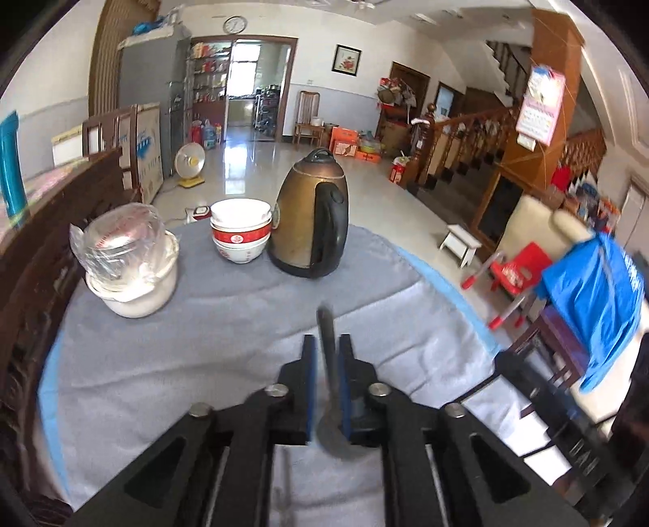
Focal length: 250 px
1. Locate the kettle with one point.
(310, 219)
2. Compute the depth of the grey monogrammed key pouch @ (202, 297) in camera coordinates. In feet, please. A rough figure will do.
no grey monogrammed key pouch in view
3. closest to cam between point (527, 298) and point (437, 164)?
point (527, 298)
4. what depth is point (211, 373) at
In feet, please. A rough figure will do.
1 ft
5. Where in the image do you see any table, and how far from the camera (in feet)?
(202, 345), 1 ft
